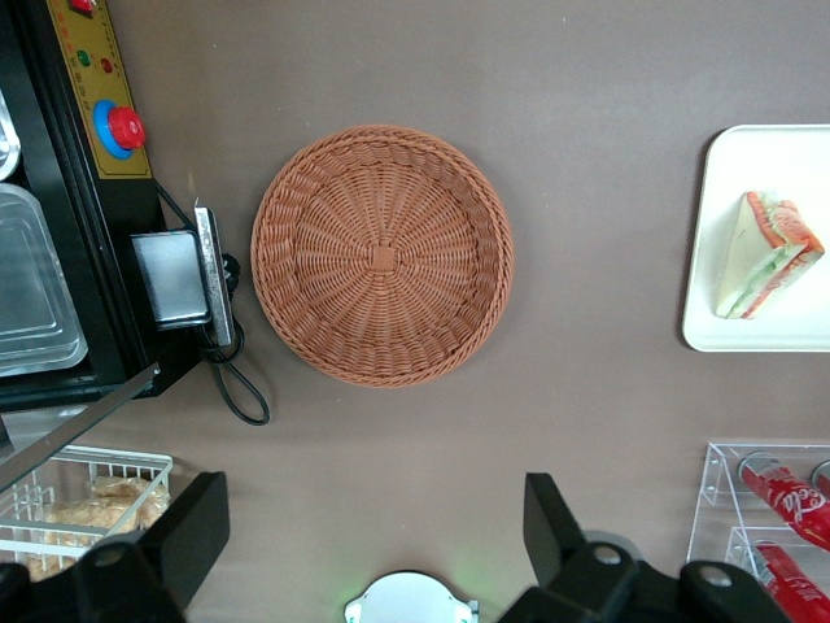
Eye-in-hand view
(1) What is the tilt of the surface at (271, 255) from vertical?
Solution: 33 degrees
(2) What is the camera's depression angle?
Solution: 75 degrees
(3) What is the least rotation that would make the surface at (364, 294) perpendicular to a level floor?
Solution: 88 degrees
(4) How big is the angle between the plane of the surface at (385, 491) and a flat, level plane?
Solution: 0 degrees
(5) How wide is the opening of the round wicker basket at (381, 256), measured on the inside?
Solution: 27.3 cm
